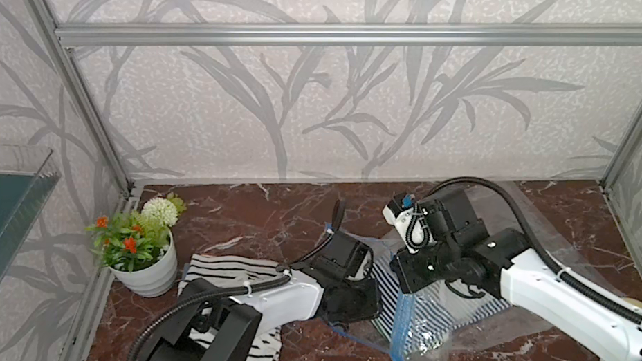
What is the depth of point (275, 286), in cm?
65.1
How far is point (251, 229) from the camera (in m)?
1.149
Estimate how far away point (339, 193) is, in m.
1.220
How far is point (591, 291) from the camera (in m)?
0.531
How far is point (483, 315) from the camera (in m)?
0.993
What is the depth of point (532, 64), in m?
1.041
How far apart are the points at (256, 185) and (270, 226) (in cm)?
13.5
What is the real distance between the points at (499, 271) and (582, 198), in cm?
73.1
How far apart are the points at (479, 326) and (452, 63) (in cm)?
52.7
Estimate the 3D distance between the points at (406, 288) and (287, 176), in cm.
59.5
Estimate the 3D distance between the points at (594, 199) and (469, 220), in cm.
68.6
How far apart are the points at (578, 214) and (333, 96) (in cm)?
62.4
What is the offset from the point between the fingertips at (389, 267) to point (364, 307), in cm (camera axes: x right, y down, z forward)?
-4.2, 7.1, 1.6
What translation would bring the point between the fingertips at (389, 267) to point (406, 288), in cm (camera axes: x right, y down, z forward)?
1.6, 2.3, -10.8
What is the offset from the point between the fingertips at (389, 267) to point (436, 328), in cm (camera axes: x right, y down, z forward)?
9.5, 12.3, 8.9
